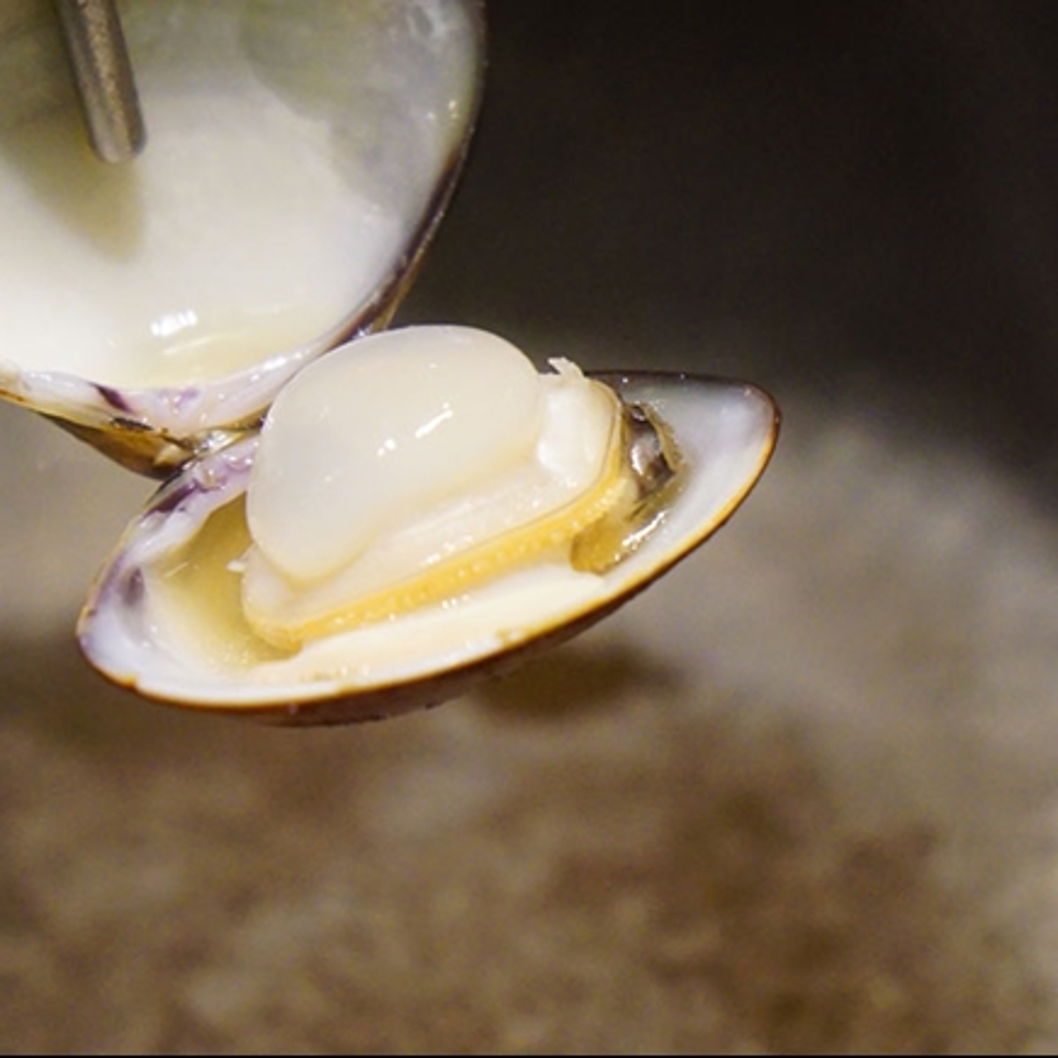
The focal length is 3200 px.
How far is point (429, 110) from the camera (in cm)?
23.5
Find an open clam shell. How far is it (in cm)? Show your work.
Location: (421, 648)
Opposite edges: (91, 662), (767, 463)
Size in the image = sqrt((767 - 91)^2 + (662 - 463)^2) = 705 px
Real size: about 4.6 cm
Distance from the camera = focal length * real size / size in the image = 3200 * 4.6 / 705 = 20.9 cm
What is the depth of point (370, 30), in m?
0.237
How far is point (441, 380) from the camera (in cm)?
21.7
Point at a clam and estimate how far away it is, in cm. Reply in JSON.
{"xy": [259, 307], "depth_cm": 23.7}
